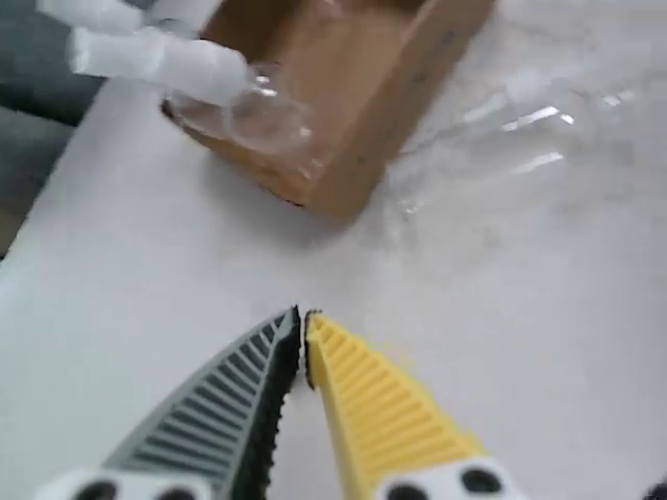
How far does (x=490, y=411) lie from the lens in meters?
0.229

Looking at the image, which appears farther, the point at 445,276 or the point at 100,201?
the point at 100,201

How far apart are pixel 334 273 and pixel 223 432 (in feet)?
0.681

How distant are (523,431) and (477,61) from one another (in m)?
0.195

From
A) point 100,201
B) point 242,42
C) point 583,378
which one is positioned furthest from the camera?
point 100,201

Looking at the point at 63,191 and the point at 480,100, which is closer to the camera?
the point at 480,100

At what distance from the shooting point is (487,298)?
9.37 inches

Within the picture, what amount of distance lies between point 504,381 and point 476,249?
6.7 centimetres

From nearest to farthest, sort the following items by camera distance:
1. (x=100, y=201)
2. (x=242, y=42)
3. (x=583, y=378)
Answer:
(x=583, y=378)
(x=242, y=42)
(x=100, y=201)

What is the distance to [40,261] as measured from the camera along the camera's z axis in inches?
20.06

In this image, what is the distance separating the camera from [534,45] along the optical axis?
0.248 meters

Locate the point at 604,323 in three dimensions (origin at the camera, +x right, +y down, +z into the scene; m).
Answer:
(0.119, 0.031, 0.208)

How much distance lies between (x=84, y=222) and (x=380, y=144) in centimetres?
34.7

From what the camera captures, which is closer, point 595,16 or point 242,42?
point 595,16

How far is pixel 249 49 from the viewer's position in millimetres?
338

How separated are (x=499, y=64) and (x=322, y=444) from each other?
0.237 meters

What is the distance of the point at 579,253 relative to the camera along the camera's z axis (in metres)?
0.218

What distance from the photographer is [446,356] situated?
245 mm

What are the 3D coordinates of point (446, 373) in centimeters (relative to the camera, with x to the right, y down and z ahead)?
(5.8, 6.2, 24.4)

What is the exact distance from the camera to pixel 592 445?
0.205m

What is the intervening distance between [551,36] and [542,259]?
0.384 ft

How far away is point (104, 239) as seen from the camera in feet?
1.464

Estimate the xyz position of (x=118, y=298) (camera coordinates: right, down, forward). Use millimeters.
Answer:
(-192, 40, 419)
